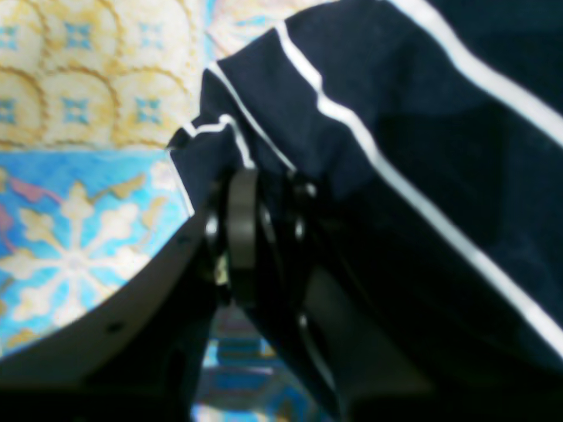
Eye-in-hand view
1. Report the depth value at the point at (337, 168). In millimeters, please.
109 mm
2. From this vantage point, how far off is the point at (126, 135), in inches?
4.6 in
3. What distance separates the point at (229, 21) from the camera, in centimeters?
11.5 cm
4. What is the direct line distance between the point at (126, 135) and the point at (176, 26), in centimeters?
4.4 cm
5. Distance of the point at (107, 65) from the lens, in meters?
0.114 m
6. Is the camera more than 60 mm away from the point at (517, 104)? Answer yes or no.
yes
